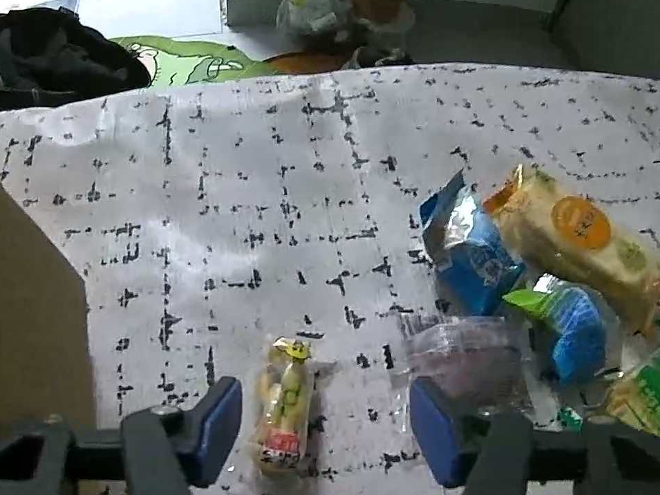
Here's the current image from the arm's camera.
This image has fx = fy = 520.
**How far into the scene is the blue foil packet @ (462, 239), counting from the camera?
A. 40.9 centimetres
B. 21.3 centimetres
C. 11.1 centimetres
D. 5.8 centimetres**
B

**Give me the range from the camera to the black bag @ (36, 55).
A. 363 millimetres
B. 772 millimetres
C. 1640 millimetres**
B

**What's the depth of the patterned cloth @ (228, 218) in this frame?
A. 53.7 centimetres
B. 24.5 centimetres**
B

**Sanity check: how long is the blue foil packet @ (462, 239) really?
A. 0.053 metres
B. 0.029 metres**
A

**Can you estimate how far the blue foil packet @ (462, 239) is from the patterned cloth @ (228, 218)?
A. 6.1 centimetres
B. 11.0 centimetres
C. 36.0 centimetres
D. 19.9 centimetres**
B

